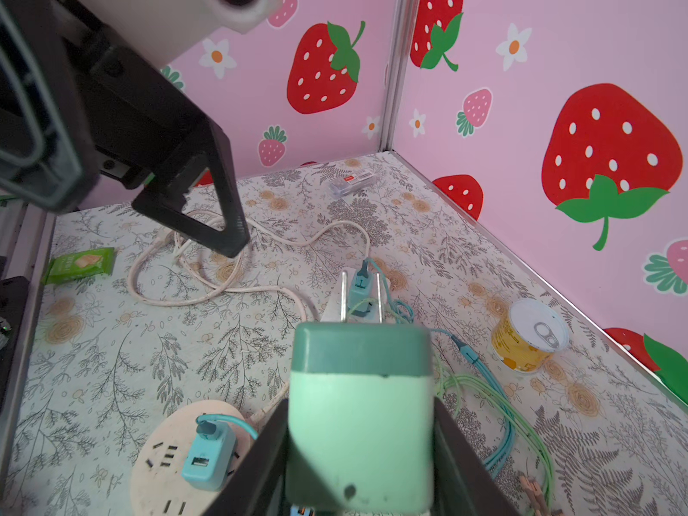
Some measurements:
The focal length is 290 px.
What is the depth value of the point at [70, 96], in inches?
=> 3.3 inches.
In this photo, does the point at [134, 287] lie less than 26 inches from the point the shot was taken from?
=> Yes.
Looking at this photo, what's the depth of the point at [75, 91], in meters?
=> 0.086 meters.
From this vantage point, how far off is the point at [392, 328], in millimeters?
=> 84 millimeters.
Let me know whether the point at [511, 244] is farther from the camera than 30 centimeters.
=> Yes.
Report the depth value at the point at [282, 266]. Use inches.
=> 19.2 inches.
